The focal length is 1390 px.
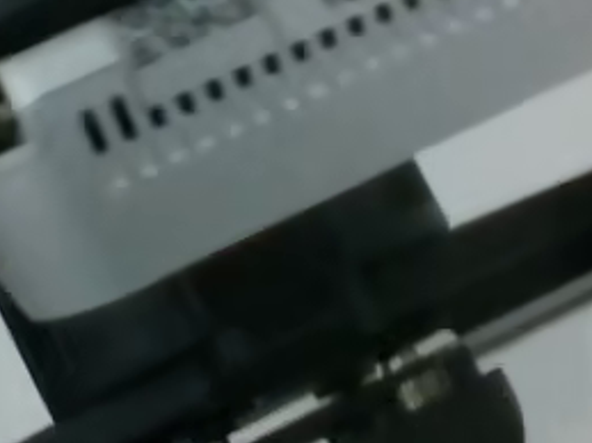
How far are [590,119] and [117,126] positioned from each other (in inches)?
12.71

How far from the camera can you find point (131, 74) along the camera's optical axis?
0.140 meters

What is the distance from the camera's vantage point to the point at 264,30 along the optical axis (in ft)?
0.473

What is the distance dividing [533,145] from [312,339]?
274 millimetres

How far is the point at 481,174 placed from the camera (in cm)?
44.9

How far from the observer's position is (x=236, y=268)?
0.611ft

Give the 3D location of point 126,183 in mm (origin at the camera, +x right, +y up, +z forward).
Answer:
(-17, 4, 142)

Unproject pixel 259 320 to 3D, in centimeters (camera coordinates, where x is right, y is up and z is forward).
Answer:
(-0.5, -1.3, 18.5)

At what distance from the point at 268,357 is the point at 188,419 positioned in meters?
0.014

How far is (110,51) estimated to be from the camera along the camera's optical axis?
14.0 centimetres

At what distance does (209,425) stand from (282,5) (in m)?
0.065

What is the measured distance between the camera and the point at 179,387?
0.184 m

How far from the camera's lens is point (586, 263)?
209 mm

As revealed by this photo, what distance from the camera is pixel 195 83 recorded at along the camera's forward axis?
0.468ft

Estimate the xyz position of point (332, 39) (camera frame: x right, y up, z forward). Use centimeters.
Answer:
(0.4, 1.9, 14.7)

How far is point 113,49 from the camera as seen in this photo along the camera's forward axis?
14.0 centimetres
